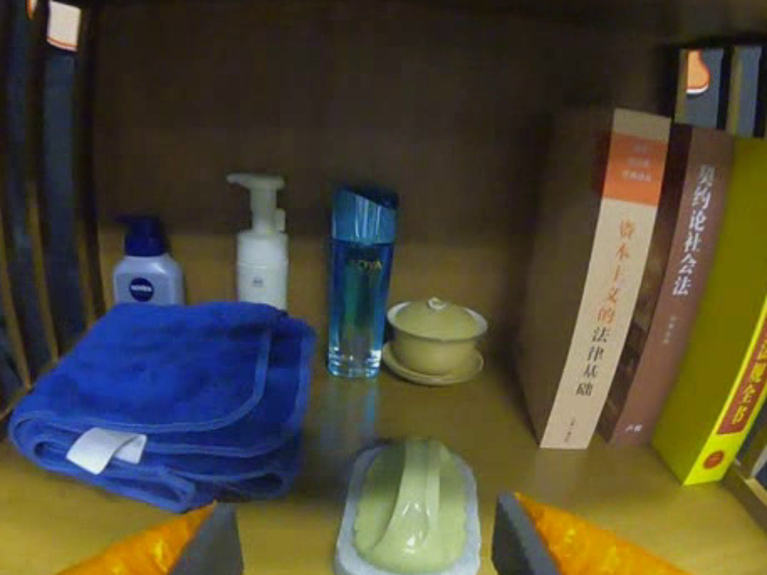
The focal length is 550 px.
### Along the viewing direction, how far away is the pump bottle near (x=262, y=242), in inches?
17.8 in, roughly.

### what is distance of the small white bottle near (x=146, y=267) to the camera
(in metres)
The camera is 0.455 m from the small white bottle near (x=146, y=267).

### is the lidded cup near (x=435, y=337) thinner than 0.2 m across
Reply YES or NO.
YES

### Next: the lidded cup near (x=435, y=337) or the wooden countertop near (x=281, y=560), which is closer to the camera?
The wooden countertop sits closer.

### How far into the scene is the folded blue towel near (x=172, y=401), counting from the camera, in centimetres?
It's roughly 31.4 cm from the lens.

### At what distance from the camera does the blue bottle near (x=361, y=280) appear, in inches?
17.6 in, roughly.

